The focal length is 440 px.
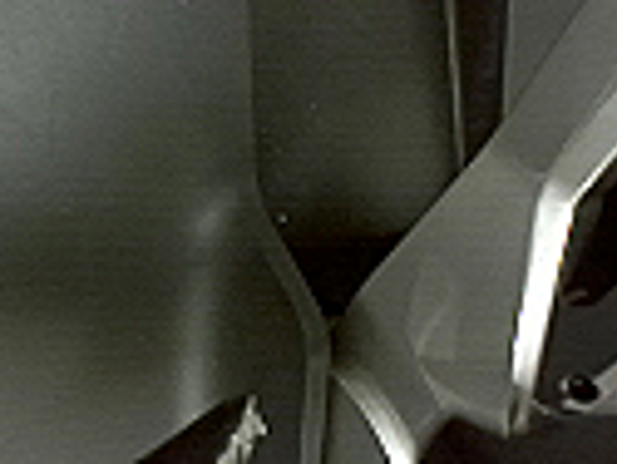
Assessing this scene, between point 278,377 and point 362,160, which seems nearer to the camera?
point 278,377

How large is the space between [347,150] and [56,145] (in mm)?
154

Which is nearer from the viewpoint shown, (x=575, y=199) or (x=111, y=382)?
(x=575, y=199)

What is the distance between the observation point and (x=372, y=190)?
26.9 centimetres

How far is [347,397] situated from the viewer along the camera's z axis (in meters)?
0.166

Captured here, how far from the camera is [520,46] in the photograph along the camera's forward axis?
0.283m

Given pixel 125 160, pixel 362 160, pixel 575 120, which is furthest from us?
pixel 362 160

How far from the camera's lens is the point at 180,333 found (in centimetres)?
17.0

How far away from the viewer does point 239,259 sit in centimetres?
17.3

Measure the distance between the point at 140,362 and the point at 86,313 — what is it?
0.028 metres

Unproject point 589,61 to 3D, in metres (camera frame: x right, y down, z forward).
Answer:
(0.076, -0.046, 0.121)

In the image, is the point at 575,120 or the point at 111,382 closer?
the point at 575,120

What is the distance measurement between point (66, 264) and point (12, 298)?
1.9 cm

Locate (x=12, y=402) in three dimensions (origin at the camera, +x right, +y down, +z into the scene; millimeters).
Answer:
(-97, 56, 141)

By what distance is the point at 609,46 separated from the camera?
0.384 feet

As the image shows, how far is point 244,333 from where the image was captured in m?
0.171

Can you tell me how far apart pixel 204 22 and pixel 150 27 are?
2.1 centimetres

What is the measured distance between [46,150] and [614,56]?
6.54 inches

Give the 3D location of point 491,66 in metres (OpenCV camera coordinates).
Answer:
(0.118, -0.107, 0.289)

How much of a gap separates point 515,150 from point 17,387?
17.6 cm

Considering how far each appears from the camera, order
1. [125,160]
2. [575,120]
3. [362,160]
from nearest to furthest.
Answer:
[575,120], [125,160], [362,160]

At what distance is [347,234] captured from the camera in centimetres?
26.2

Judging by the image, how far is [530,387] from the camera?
13.4 cm
